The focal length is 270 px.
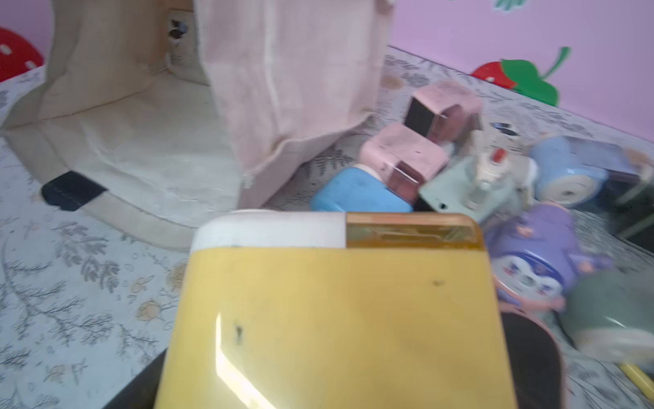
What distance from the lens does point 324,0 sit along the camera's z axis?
224 mm

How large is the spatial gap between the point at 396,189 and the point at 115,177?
30.2cm

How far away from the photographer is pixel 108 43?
0.26 metres

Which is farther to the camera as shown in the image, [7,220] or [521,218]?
[7,220]

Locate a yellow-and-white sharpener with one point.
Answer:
(336, 332)

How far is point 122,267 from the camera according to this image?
256mm

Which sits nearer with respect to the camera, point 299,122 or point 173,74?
point 299,122

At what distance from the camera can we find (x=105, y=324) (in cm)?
22.7

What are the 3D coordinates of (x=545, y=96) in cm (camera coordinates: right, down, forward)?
(37.8, -17.5, 48.4)

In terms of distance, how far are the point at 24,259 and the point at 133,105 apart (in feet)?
0.66

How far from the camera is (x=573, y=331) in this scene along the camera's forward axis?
0.758 feet

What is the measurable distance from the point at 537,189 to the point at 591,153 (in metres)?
0.06

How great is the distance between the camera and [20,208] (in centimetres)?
28.3

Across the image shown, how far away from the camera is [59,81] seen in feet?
0.77

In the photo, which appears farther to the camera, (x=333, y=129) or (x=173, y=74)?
(x=173, y=74)

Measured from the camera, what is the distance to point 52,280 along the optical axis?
9.58 inches

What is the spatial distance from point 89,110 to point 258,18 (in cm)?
25.2

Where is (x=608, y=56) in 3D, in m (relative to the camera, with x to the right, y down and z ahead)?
(0.415, -0.204, 0.416)
